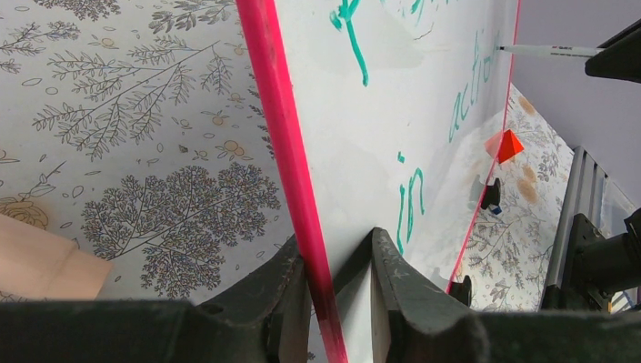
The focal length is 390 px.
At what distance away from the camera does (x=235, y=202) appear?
0.943ft

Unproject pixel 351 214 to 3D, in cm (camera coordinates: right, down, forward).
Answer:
(1.0, 1.0, 12.4)

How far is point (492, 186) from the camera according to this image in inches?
16.76

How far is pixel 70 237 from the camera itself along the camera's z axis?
0.225 meters

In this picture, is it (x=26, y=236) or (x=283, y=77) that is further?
(x=26, y=236)

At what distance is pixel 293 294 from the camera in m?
0.092

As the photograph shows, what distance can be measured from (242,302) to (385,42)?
90 mm

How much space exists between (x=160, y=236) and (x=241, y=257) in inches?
2.08

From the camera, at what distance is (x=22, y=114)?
0.246 meters

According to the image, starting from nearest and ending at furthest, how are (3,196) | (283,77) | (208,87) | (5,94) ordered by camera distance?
1. (283,77)
2. (3,196)
3. (5,94)
4. (208,87)

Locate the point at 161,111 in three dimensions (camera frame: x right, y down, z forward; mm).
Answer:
(-116, -51, 295)

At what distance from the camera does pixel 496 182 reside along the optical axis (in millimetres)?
427

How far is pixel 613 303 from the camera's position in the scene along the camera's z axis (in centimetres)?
46.6

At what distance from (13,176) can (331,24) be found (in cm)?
22.0

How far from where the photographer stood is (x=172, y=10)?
1.151 ft

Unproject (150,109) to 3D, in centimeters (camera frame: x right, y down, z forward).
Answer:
(-12.3, -5.2, 29.1)

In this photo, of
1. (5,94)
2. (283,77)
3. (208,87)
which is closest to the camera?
(283,77)

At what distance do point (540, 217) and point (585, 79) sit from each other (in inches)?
12.13

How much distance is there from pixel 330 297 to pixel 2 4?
30.8cm

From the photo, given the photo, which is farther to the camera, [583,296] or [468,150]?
[583,296]

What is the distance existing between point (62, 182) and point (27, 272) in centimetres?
6.8

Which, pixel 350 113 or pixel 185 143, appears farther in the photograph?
pixel 185 143

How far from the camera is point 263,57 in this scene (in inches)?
3.11
